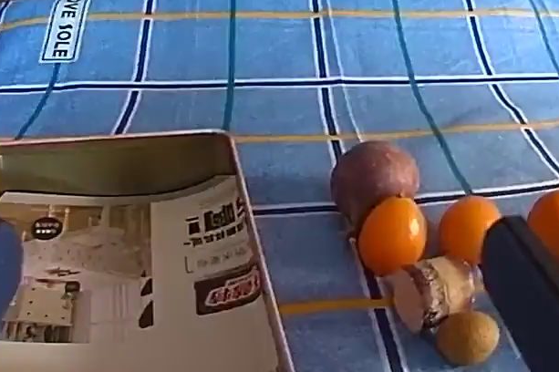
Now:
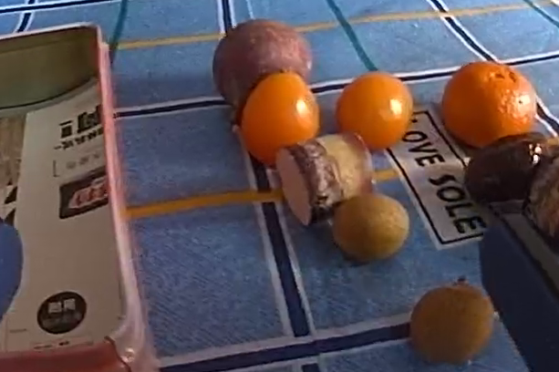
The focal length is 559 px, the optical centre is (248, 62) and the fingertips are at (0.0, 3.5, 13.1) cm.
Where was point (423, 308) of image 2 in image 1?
out of view
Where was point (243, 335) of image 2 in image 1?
out of view
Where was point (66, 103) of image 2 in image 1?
[189, 198]
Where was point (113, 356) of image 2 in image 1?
out of view
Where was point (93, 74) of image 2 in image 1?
[217, 176]
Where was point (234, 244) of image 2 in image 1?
[353, 347]
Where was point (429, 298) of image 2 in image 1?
out of view
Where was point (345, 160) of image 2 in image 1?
[453, 282]
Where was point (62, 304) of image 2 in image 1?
out of view
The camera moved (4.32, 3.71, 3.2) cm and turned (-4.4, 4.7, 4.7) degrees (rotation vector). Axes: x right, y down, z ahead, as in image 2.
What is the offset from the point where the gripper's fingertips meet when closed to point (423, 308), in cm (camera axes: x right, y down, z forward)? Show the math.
In image 1: out of view, so can't triangulate
Depth by eye ≈ 15.3 cm
Right of the camera ≈ 5.3 cm
Down from the camera ≈ 7.5 cm
Offset = (right, down, depth) - fingertips = (5.3, 7.5, 15.3) - (0.0, 3.5, 13.1) = (5.3, 4.0, 2.2) cm
Is that point where the fingertips would close? no
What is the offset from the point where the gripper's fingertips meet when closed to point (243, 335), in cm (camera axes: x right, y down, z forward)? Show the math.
In image 1: out of view, so can't triangulate
Depth by eye ≈ 16.6 cm
Right of the camera ≈ -0.2 cm
Down from the camera ≈ 8.9 cm
Offset = (right, down, depth) - fingertips = (-0.2, 8.9, 16.6) - (0.0, 3.5, 13.1) = (-0.2, 5.4, 3.5) cm
Is that point where the fingertips would close? no
